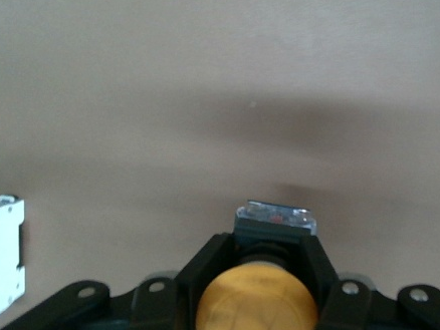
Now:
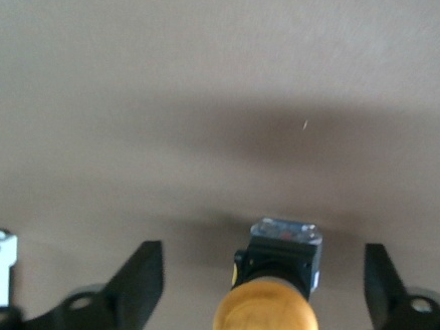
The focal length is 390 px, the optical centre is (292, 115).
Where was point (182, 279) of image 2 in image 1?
[161, 233]
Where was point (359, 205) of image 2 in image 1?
[301, 170]
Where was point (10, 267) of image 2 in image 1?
[19, 225]
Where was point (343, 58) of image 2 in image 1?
[286, 52]
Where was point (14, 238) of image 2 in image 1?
[22, 201]
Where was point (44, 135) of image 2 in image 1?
[46, 118]
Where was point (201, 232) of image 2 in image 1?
[175, 194]
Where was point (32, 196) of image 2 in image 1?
[37, 167]
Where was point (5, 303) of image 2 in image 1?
[17, 255]
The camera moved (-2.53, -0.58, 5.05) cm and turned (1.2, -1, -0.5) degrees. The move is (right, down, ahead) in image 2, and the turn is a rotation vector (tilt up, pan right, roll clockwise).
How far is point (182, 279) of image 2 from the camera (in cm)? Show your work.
In image 1: (161, 233)
Lens distortion: small
Corrected for the turn = (161, 233) rotated by (-1.2, 1, 0.5) degrees = (167, 240)
Disparity in y = 240 - 279 = -39 px
Pixels from centre = 240 - 115 = 125 px
Depth = (focal length × move down - pixels from centre × move ahead) / disparity = (390 × (-0.58) - 125 × 5.05) / (-39) = (-226.2 - 631.25) / (-39) = -857.45 / (-39) = 22.0 cm
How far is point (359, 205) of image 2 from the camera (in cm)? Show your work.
In image 1: (301, 170)
Lens distortion: small
Corrected for the turn = (301, 170) rotated by (-1.2, 1, 0.5) degrees = (307, 178)
Disparity in x = 307 - 359 = -52 px
Pixels from centre = 307 - 292 = 15 px
Depth = (focal length × move right - pixels from centre × move ahead) / disparity = (390 × (-2.53) - 15 × 5.05) / (-52) = (-986.7 - 75.75) / (-52) = -1062.45 / (-52) = 20.4 cm
